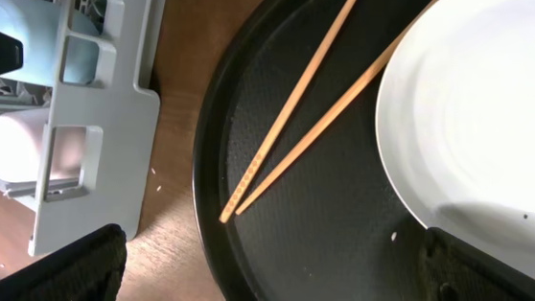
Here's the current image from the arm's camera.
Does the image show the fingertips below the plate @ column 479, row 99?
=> Yes.
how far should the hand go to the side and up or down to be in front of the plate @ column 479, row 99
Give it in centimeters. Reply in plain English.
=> 13.5 centimetres to the right and 0.5 centimetres up in the gripper frame.
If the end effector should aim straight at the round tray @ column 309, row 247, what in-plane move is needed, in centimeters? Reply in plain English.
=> Needs 3.0 centimetres to the right and 12.2 centimetres down to point at the round tray.
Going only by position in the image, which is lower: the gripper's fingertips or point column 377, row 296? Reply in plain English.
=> In the image, point column 377, row 296 appears lower than the gripper's fingertips.
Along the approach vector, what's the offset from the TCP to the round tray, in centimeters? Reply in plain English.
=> 11.8 centimetres in the pointing direction.
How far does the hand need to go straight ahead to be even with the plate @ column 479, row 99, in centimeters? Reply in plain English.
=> Still 12.0 centimetres.
